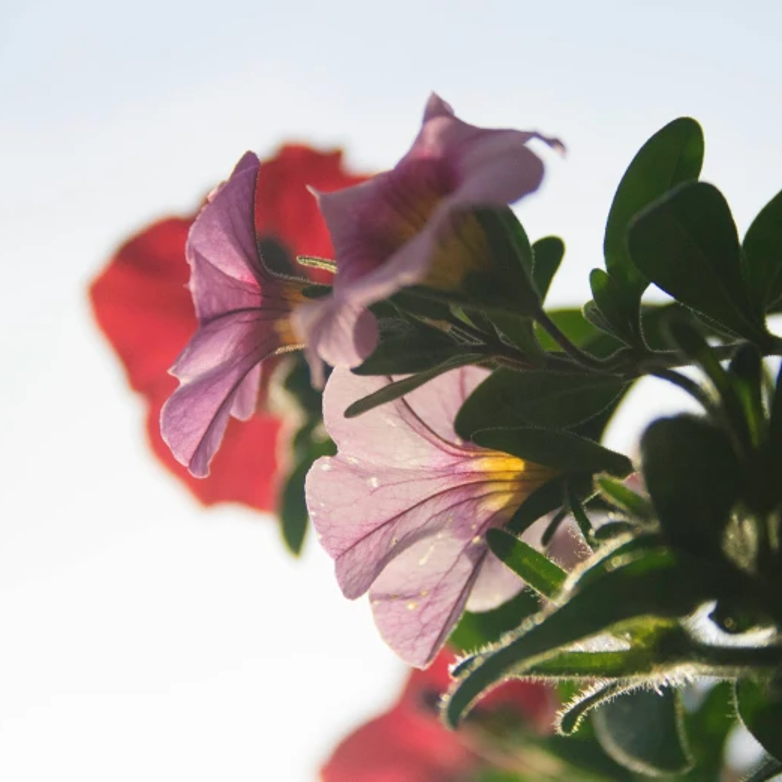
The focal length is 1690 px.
the pink flower at [225, 324] major axis length = 0.03 m
distance the pink flower at [225, 324] to the glossy green leaf at [590, 616] = 0.05 m
the glossy green leaf at [590, 616] longest dimension = 0.02 m
the glossy green leaf at [590, 616] or the pink flower at [225, 324] in front = the glossy green leaf
